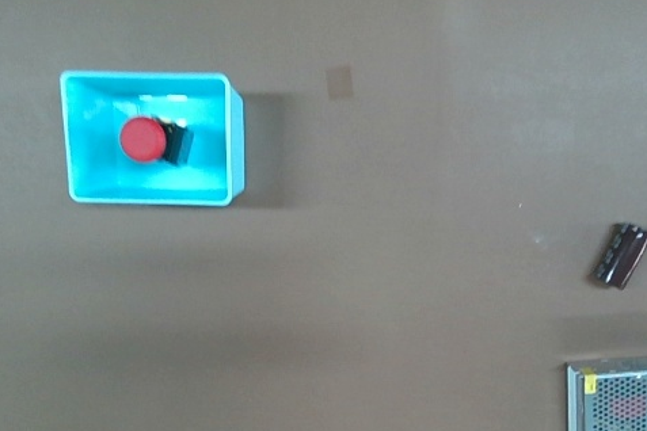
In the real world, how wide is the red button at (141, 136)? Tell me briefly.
About 39 millimetres.
